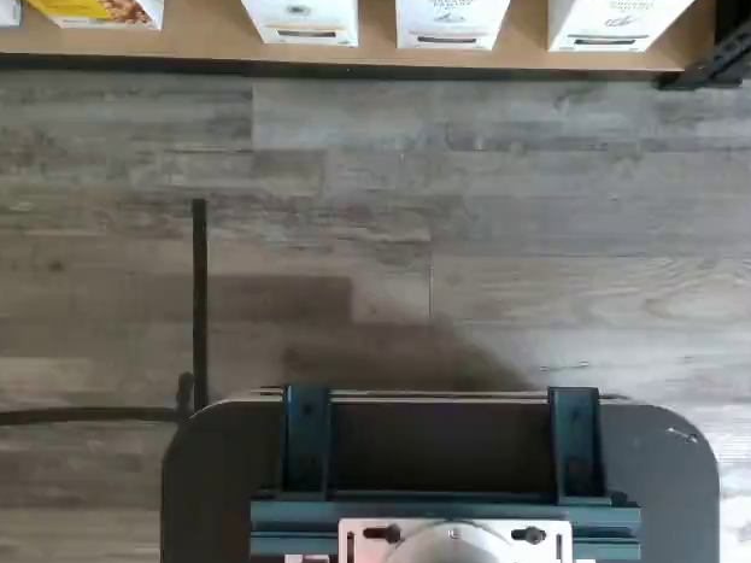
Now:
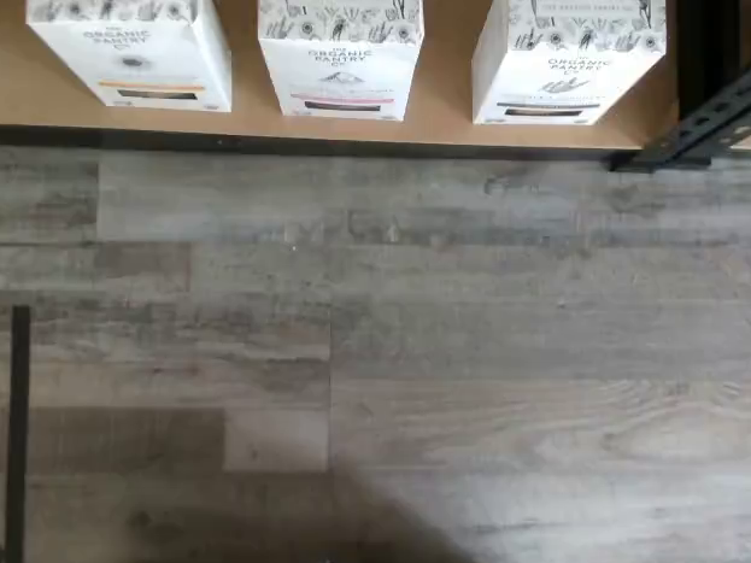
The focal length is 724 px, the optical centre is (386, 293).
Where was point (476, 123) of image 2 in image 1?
[550, 51]
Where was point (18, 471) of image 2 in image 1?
[202, 321]
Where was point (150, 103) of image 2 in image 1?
[298, 40]
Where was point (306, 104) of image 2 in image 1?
[418, 38]
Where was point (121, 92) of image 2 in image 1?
[279, 32]
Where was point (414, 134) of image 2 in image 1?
[500, 61]
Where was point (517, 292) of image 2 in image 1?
[579, 188]
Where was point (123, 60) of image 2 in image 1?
[291, 9]
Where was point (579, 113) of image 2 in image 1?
[633, 42]
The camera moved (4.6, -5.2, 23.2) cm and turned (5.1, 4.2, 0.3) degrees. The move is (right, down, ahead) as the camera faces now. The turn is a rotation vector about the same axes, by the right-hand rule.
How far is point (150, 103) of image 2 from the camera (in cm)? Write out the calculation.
In image 1: (298, 40)
Lens distortion: small
With the camera's turn undone = (298, 40) rotated by (-5.1, -4.2, -0.3) degrees = (245, 108)
Parallax in x = 245 - 150 = 95 px
Pixels from centre = 245 - 386 = -141 px
Depth = (focal length * move right - pixels from centre * move ahead) / parallax = (724 * 4.6 - (-141) * 23.2) / 95 = (3330.4 - (-3271.2)) / 95 = 6601.6 / 95 = 69.5 cm
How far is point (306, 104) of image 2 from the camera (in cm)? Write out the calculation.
In image 1: (418, 38)
Lens distortion: small
With the camera's turn undone = (418, 38) rotated by (-5.1, -4.2, -0.3) degrees = (364, 109)
Parallax in x = 364 - 306 = 58 px
Pixels from centre = 364 - 386 = -22 px
Depth = (focal length * move right - pixels from centre * move ahead) / parallax = (724 * 4.6 - (-22) * 23.2) / 58 = (3330.4 - (-510.4)) / 58 = 3840.8 / 58 = 66.2 cm
